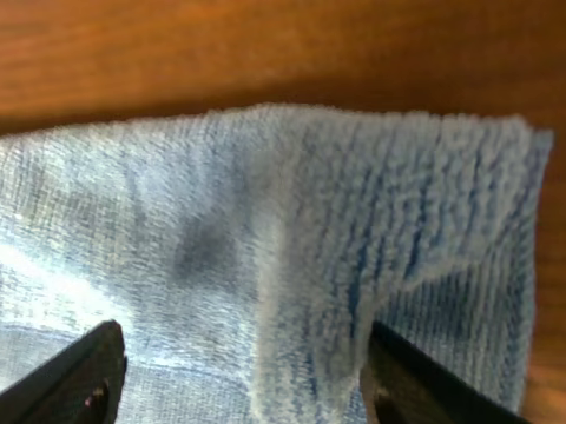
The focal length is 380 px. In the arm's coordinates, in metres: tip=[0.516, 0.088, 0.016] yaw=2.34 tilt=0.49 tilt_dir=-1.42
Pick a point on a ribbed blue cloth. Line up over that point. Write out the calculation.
Ribbed blue cloth: pixel (247, 229)
Spot straight below the gripper: (253, 331)
Error right in the image ≈ -0.003 m
Error up in the image ≈ 0.028 m
Image right, in the arm's axes = (cos(yaw), sin(yaw)) = (cos(2.34), sin(2.34)) = (-0.696, 0.718)
Image up, in the arm's axes = (-sin(yaw), cos(yaw)) = (-0.718, -0.696)
Move = error right × image right + error up × image up = -0.003 × (-0.696, 0.718) + 0.028 × (-0.718, -0.696) = (-0.018, -0.022) m
Target = tip + move = (0.516, 0.088) + (-0.018, -0.022) = (0.498, 0.066) m
Length of the move = √((-0.018)² + (-0.022)²) = 0.028 m
Lined up already (within 0.02 m)? 0.028 ≥ 0.02, so no
